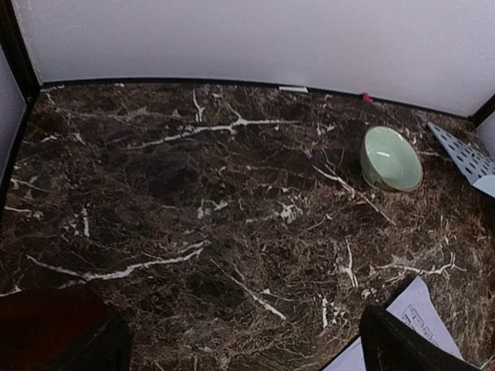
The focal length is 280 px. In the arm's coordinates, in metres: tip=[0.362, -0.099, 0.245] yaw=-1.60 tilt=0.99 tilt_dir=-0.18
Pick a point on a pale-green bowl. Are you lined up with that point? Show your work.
Pale-green bowl: at (391, 166)
Going straight down, the gripper lands at: (199, 334)
Gap right in the picture: about 0.300 m
Gap up in the picture: about 0.242 m
Picture right, in the arm's axes = (cos(yaw), sin(yaw)) = (cos(-1.60), sin(-1.60)) = (-0.029, -1.000)
Picture up, in the arm's axes = (-sin(yaw), cos(yaw)) = (1.000, -0.029)
Move = gap right * picture right + gap up * picture up = 0.300 * (-0.029, -1.000) + 0.242 * (1.000, -0.029) = (0.233, -0.307) m
Goal = tip + move = (0.362, -0.099) + (0.233, -0.307) = (0.595, -0.406) m
Distance to move = sqrt(0.233^2 + (-0.307)^2) = 0.385 m
Lined up (within 0.02 m)? 0.385 >= 0.02, so no
